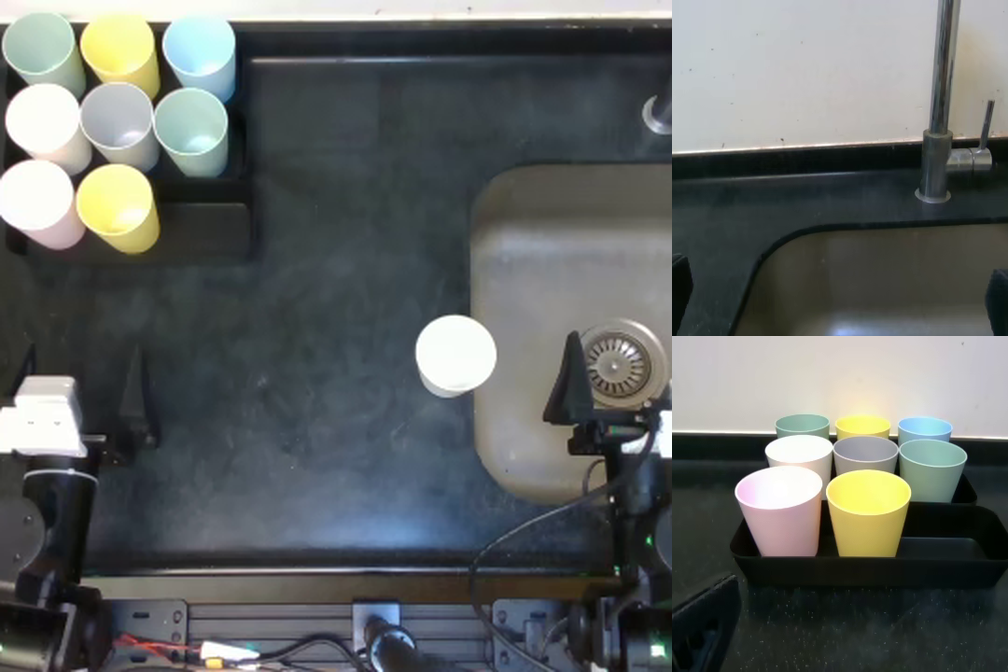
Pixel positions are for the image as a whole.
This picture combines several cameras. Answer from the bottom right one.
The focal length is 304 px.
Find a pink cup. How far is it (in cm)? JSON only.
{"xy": [778, 511], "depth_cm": 24.1}
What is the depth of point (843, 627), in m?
0.254
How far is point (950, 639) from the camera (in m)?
0.247
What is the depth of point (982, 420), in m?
0.473
